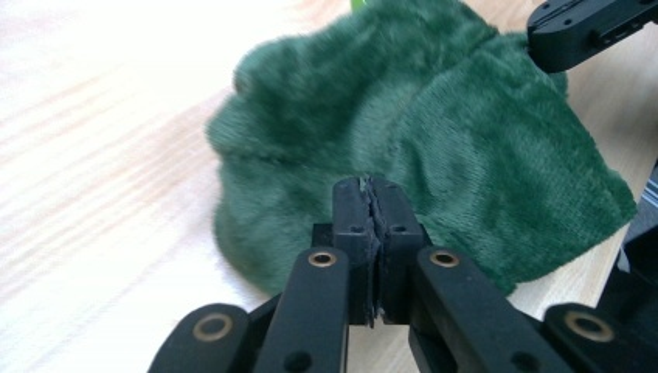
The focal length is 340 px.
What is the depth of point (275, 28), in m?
0.215
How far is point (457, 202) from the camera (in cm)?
12.0
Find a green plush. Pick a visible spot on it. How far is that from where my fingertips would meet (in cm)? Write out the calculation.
Where the fingertips would meet: pixel (357, 209), depth ~ 11.4 cm
Green plush: pixel (407, 97), depth ~ 14.0 cm
Forward = object depth - fingertip depth = 14.0 - 11.4 = 2.6 cm
Right of the fingertips ~ 2.3 cm
Down from the fingertips ~ -4.5 cm
Distance = sqrt(forward**2 + right**2 + down**2) = sqrt(2.6**2 + 2.3**2 + (-4.5)**2) = 5.7 cm
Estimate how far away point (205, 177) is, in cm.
16.0
